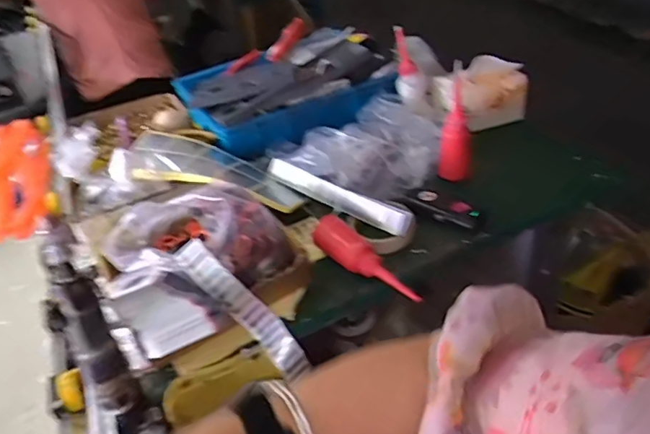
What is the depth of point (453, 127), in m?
0.77
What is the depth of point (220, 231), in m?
0.62
